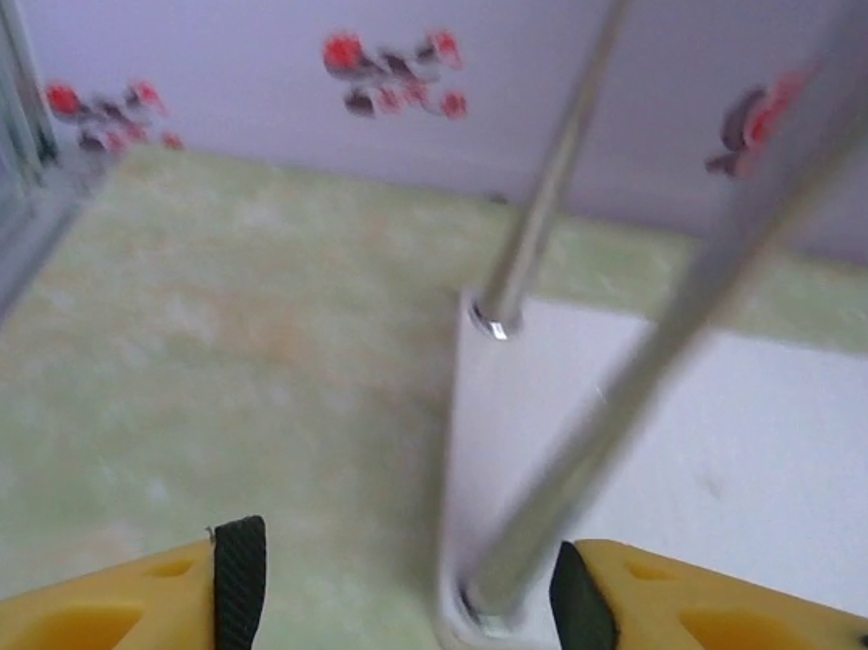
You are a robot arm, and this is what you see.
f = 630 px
Measured sideways from the fingers, the position of the metal leg at (767, 203) is 6.3cm to the right.
The axial distance from the jaws to the metal leg at (767, 203) is 4.0cm.
